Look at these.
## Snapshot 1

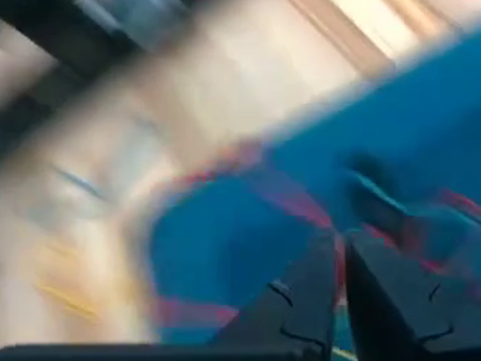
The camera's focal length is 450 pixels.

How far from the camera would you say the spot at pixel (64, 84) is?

16.8 inches.

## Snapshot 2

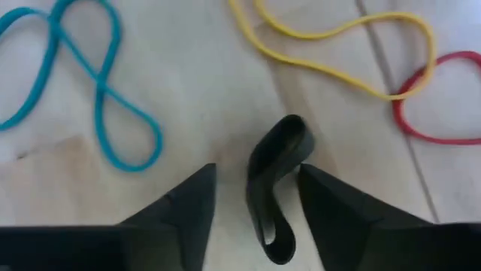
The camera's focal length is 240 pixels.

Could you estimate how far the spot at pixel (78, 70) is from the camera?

4.2 inches.

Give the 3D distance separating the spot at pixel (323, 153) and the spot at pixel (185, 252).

2.8 inches.

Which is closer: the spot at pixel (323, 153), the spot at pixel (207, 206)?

The spot at pixel (207, 206).

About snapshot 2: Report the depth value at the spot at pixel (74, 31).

4.2 inches.

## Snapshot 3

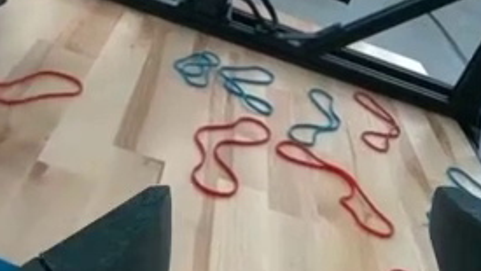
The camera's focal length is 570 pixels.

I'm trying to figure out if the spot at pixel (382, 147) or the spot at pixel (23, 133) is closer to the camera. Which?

The spot at pixel (23, 133).

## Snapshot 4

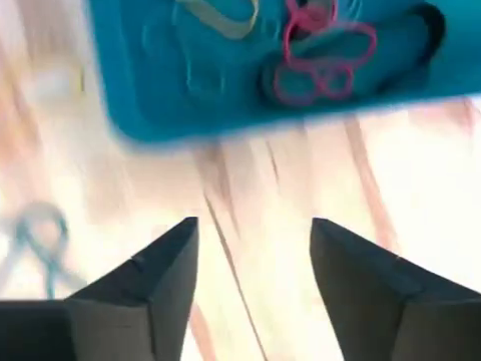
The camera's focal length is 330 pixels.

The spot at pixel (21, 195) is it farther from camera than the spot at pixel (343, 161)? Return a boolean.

False

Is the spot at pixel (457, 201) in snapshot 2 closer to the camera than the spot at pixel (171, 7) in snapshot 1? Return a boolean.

True

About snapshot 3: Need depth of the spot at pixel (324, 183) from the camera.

21.5 inches.

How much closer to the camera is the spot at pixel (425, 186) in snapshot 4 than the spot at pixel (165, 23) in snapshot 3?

17.2 inches.

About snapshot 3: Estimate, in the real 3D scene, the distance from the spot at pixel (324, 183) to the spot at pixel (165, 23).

12.0 inches.

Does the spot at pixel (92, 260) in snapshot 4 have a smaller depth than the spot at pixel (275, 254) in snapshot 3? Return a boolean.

True

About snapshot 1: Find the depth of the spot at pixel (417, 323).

2.4 inches.

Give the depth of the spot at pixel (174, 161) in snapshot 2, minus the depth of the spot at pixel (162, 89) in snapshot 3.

-18.5 inches.

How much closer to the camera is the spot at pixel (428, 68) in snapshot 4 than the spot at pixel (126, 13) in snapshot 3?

17.0 inches.

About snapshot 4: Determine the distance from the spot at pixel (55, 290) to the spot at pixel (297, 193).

7.3 inches.

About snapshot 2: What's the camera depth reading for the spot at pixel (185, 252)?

2.4 inches.

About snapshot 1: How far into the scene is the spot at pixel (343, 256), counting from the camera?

3.7 inches.

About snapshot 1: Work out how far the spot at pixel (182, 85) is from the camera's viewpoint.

15.1 inches.

